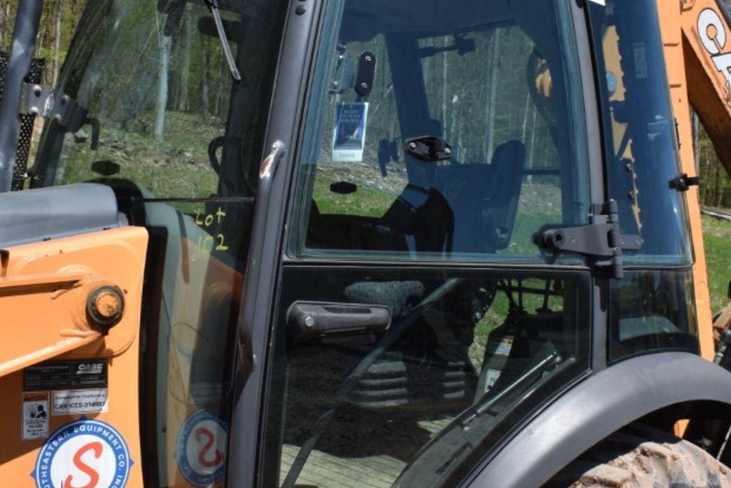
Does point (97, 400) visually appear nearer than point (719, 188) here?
Yes

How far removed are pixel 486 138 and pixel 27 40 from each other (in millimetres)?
1272

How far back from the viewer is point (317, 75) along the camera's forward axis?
2.21 meters

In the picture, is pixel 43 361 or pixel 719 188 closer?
pixel 43 361

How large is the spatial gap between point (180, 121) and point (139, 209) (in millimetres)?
262

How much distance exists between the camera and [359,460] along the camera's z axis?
92.4 inches

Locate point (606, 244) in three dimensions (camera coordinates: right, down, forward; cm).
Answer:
(65, 0, 264)

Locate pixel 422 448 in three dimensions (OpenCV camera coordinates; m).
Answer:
(0.14, 0.49, 2.41)

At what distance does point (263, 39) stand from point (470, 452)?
3.62 ft

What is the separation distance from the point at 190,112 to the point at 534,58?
919 millimetres

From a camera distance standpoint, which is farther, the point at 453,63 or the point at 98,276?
the point at 453,63

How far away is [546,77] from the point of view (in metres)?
2.65

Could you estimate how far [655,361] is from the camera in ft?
9.11

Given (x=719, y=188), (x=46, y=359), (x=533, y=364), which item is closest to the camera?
(x=46, y=359)

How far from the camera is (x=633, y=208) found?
9.30ft

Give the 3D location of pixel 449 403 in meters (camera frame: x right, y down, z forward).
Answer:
(0.21, 0.39, 2.46)

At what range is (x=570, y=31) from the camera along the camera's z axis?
8.67 feet

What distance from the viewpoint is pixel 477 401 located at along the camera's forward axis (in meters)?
2.51

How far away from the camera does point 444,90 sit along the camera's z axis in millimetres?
2630

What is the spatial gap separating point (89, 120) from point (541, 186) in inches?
52.6

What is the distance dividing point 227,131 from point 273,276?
16.1 inches

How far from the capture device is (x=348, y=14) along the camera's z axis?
228cm

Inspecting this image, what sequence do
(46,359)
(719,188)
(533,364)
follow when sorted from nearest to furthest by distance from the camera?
(46,359)
(533,364)
(719,188)
